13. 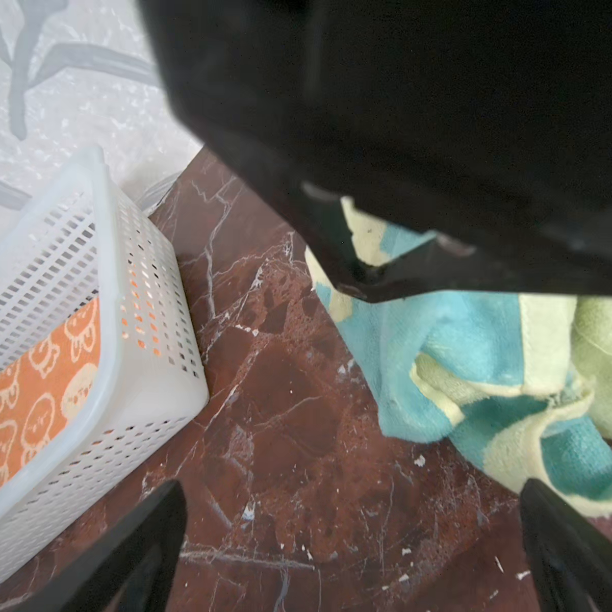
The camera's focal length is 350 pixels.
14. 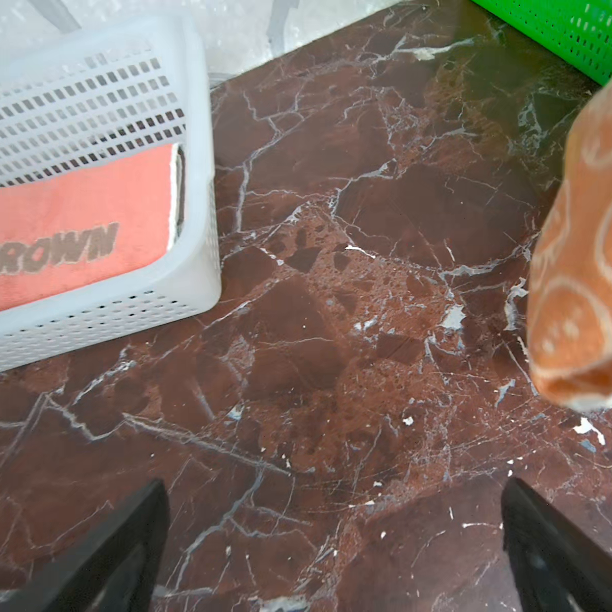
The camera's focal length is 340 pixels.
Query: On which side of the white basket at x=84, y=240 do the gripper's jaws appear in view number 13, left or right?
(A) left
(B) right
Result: (B)
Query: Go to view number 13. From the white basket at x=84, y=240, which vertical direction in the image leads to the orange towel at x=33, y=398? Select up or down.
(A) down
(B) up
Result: (A)
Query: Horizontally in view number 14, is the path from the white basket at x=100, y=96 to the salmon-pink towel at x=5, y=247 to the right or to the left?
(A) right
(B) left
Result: (B)
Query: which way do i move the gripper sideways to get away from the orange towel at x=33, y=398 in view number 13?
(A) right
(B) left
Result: (A)
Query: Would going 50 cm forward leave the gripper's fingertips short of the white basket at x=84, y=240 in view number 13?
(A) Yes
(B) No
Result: (B)
